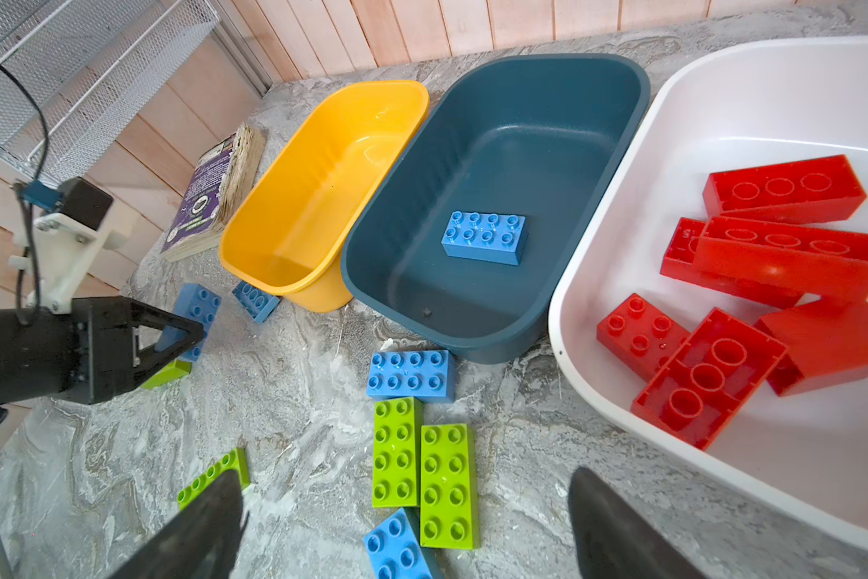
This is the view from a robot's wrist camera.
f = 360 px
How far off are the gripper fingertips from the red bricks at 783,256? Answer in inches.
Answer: 8.3
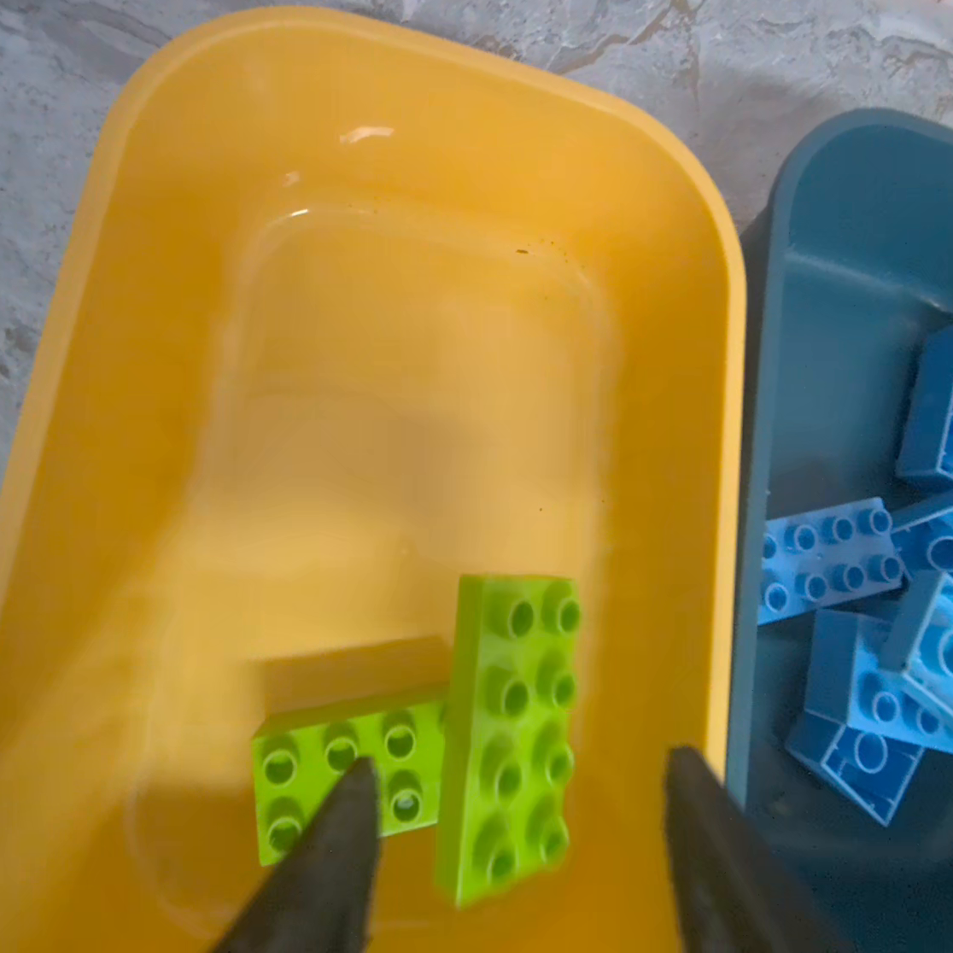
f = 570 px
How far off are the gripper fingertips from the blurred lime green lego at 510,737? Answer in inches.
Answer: 2.1
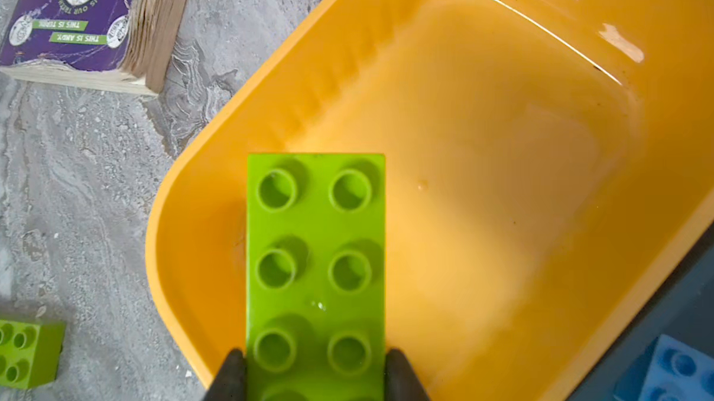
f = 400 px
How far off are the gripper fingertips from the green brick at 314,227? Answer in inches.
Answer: 1.3
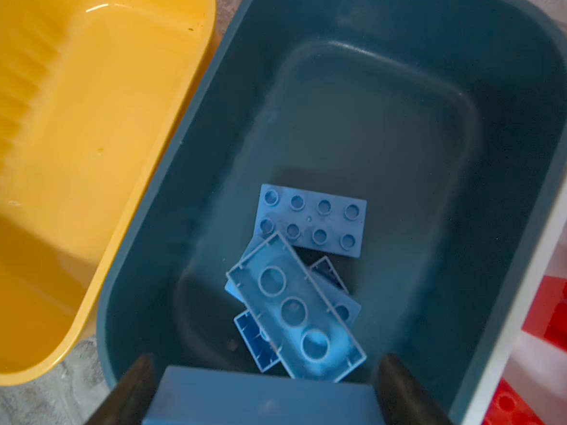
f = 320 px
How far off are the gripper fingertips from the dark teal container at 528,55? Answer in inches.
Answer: 7.0
